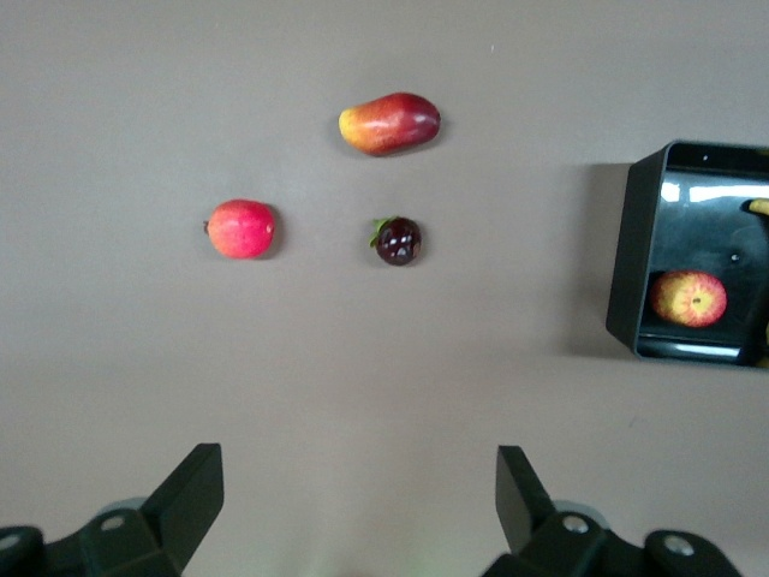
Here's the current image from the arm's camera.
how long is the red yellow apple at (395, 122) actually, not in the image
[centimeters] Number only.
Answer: 11.5
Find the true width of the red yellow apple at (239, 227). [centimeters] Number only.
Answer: 8.1
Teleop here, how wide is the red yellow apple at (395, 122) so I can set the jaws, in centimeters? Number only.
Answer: 6.2
